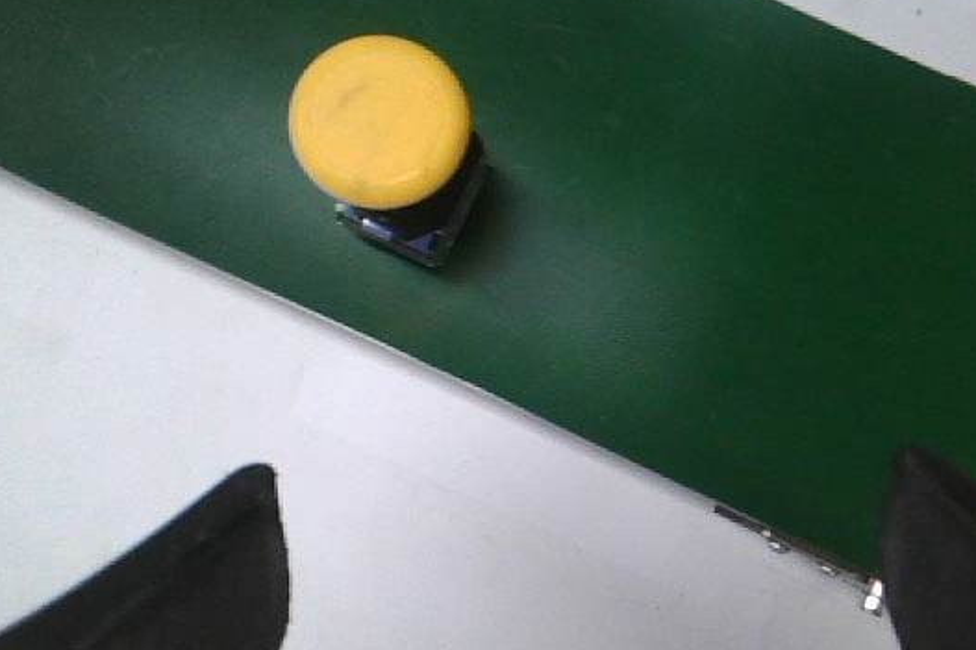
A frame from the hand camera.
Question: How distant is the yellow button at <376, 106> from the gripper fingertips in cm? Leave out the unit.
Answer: 11.9

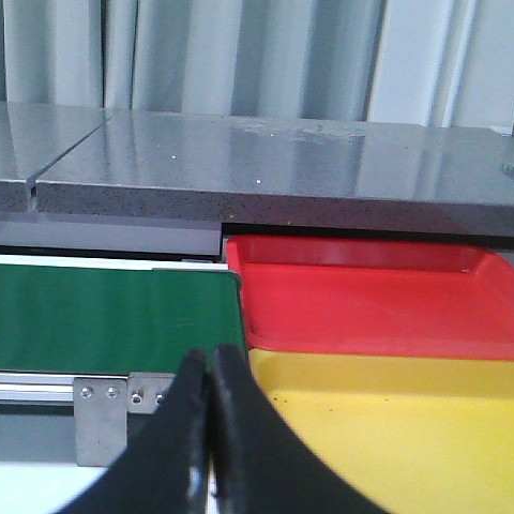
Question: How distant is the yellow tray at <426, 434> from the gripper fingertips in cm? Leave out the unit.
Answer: 32.6

